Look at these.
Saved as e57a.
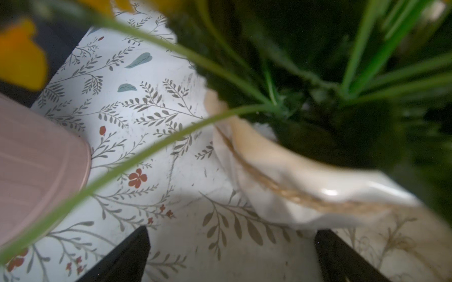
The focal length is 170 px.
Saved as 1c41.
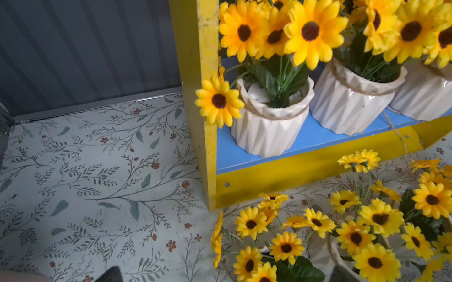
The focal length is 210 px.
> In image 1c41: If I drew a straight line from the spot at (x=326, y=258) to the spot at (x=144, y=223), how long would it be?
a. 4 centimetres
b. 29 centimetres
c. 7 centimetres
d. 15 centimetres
b. 29 centimetres
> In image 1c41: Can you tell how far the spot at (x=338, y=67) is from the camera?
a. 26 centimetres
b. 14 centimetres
a. 26 centimetres
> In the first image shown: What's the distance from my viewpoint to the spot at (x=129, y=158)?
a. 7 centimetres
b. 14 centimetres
b. 14 centimetres
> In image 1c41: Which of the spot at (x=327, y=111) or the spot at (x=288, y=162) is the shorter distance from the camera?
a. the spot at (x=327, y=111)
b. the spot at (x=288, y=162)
a. the spot at (x=327, y=111)
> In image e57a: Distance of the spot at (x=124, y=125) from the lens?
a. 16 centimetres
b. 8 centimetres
a. 16 centimetres
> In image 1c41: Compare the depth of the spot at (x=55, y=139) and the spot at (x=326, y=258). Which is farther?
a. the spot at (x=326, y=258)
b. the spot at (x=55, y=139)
b. the spot at (x=55, y=139)
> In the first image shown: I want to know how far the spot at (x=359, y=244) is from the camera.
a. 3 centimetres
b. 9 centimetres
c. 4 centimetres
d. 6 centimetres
b. 9 centimetres
